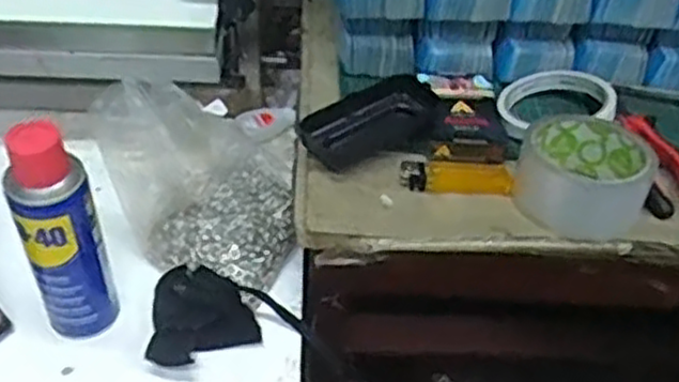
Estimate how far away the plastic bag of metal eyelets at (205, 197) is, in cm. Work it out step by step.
Edges: (88, 109), (295, 245)
Real size ≈ 19.4 cm
Size in the image = √((295 - 88)² + (245 - 109)²) = 248 px
Focal length ≈ 780 px
Distance from the camera = focal length × real size / size in the image = 780 × 19.4 / 248 = 61.0 cm
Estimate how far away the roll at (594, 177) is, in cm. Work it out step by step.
Edges: (514, 176), (655, 176)
Real size ≈ 10.2 cm
Size in the image = 655 - 514 = 141 px
Distance from the camera = focal length × real size / size in the image = 780 × 10.2 / 141 = 56.4 cm
